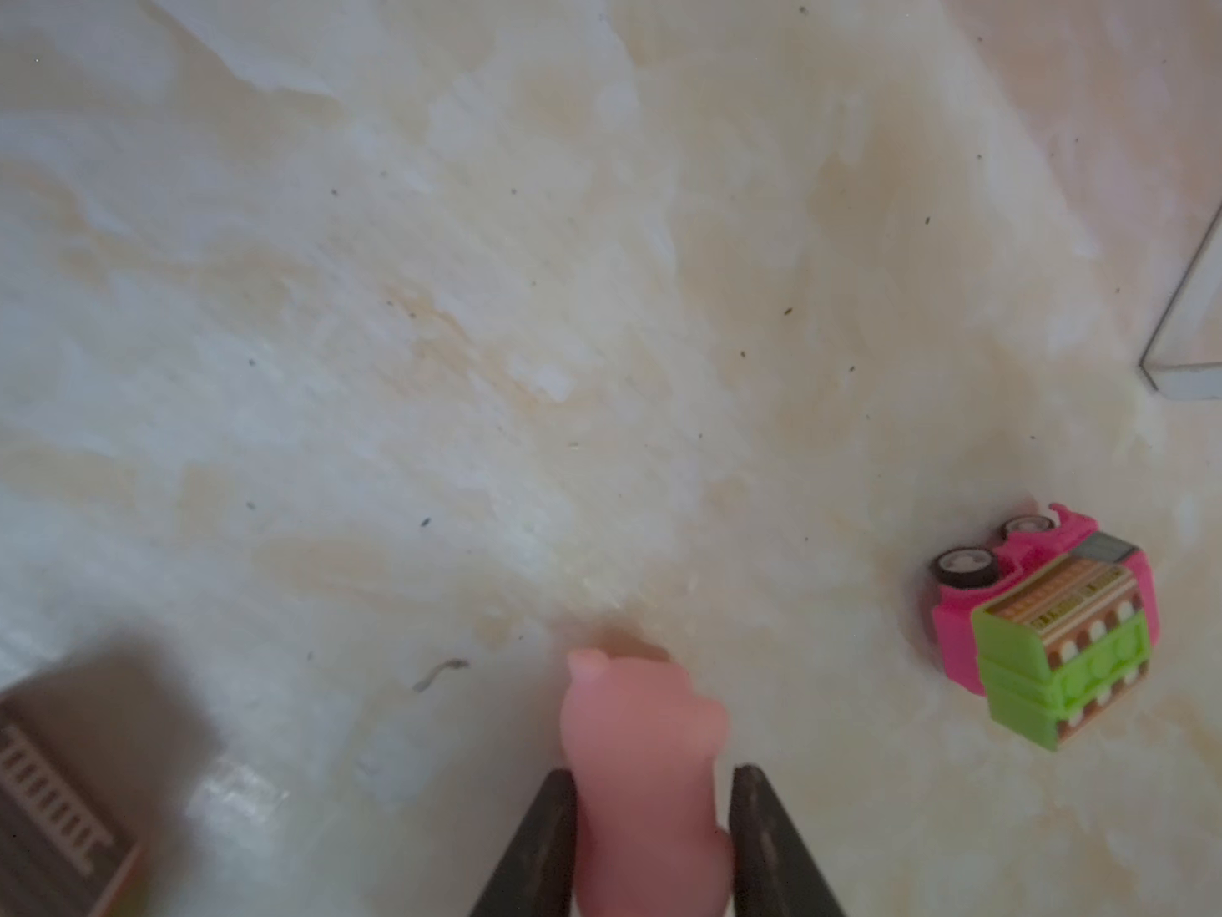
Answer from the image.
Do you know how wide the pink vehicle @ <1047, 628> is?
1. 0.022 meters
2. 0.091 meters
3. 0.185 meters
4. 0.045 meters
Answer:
4. 0.045 meters
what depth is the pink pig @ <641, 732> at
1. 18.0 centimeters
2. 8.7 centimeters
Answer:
2. 8.7 centimeters
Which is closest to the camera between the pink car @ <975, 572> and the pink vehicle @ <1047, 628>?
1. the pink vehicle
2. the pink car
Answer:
1. the pink vehicle
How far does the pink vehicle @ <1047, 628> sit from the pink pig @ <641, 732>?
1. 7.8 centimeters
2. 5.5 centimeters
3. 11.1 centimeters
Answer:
1. 7.8 centimeters
